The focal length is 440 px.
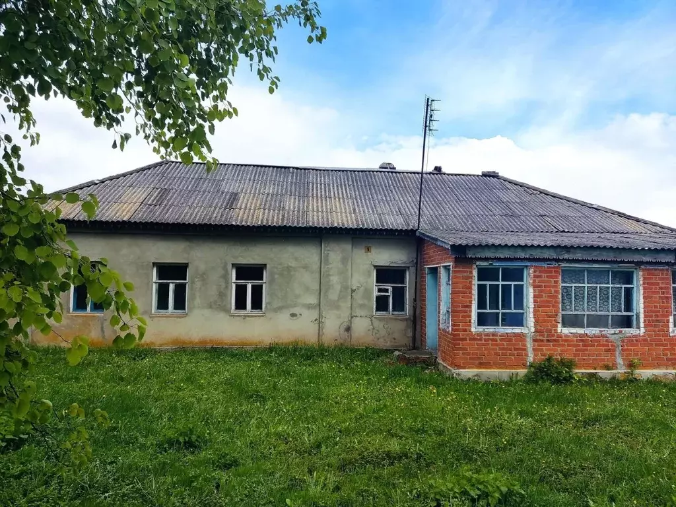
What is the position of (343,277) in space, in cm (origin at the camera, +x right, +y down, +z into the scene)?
(14, 61, 1112)

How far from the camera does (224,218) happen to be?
431 inches

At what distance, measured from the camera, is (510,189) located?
14.9 meters

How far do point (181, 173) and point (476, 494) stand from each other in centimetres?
1257

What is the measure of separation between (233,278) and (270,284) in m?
0.96

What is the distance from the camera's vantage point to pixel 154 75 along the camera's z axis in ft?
7.22

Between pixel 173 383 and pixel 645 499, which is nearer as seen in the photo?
pixel 645 499

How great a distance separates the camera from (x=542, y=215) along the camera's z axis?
1235cm

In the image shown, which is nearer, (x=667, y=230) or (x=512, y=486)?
(x=512, y=486)

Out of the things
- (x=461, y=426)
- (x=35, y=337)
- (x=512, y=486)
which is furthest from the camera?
(x=35, y=337)

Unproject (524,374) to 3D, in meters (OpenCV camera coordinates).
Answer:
(3.50, 2.28, 8.26)

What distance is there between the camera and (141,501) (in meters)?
3.84

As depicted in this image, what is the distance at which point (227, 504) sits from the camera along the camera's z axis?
3820mm

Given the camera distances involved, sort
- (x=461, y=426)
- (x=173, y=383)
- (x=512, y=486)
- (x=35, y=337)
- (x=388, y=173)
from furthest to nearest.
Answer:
(x=388, y=173), (x=35, y=337), (x=173, y=383), (x=461, y=426), (x=512, y=486)

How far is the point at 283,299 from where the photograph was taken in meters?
11.1

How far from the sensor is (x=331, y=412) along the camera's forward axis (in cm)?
620

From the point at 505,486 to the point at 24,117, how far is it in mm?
4607

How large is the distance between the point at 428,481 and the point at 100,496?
298 cm

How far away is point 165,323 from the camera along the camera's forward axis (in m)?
10.7

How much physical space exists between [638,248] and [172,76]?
912 cm

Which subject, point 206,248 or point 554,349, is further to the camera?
point 206,248

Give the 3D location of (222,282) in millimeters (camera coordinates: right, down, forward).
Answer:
(-2890, 733, 10961)

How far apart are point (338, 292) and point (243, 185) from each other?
4.90 m
